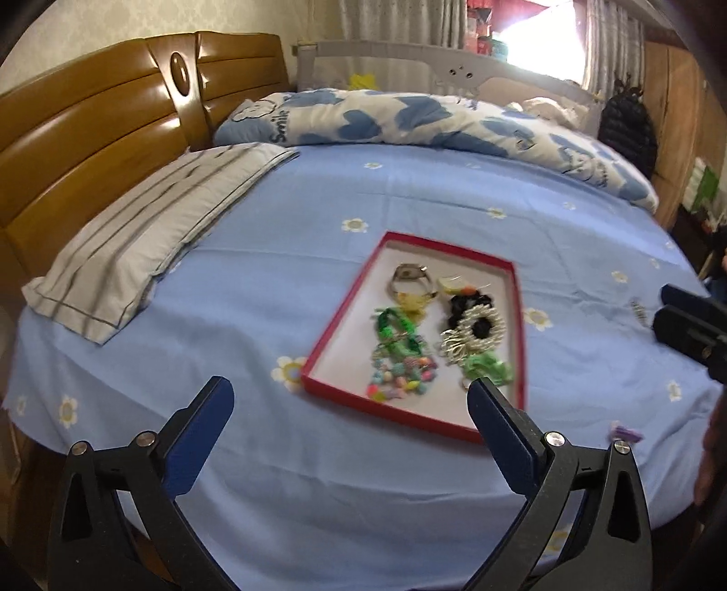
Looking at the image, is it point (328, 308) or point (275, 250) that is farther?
point (275, 250)

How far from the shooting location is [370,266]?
1.282 feet

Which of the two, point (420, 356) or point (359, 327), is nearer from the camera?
point (420, 356)

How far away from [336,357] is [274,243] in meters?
0.25

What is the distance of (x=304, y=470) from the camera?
8.03 inches

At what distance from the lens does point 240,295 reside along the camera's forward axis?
14.34 inches

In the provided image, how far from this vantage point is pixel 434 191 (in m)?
0.60

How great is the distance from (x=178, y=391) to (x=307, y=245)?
0.972ft

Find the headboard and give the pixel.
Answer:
(91, 127)

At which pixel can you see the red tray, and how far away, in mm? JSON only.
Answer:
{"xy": [338, 328], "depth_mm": 316}

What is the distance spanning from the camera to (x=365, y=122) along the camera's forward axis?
79.9 centimetres

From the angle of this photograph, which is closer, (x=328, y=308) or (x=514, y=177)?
(x=328, y=308)

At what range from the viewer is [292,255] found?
42.8 centimetres

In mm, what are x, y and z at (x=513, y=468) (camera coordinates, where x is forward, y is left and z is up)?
(66, -52, -54)

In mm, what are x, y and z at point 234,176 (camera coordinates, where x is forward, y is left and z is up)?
(583, 277, 292)

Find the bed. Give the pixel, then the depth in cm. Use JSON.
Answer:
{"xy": [409, 200], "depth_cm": 55.9}

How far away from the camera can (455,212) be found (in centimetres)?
53.1

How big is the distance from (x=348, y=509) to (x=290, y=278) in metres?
0.30

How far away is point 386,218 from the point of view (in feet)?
1.66

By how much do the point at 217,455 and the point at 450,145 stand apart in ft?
3.36
